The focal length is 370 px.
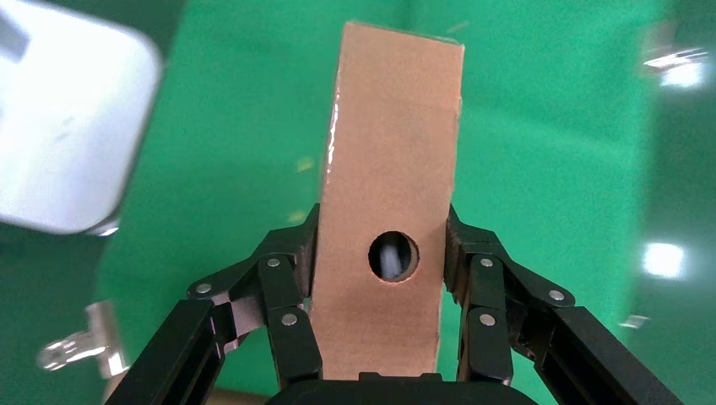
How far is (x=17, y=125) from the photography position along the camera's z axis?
378mm

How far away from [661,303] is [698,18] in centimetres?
35.6

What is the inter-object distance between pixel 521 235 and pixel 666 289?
182 mm

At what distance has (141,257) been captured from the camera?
0.371 metres

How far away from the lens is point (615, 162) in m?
0.418

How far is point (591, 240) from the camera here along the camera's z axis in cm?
40.7

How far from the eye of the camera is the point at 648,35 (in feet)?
1.451

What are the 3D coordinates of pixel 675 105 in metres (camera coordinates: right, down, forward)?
(0.375, -0.120, 0.434)

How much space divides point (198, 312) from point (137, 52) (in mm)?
404

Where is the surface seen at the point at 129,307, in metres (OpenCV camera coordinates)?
(-0.232, 0.102, 0.367)

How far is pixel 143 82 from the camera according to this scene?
0.388 m

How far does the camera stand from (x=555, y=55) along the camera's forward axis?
1.401 feet

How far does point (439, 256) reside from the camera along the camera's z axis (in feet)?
0.468

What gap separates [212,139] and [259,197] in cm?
7.9

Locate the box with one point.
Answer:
[393,177]
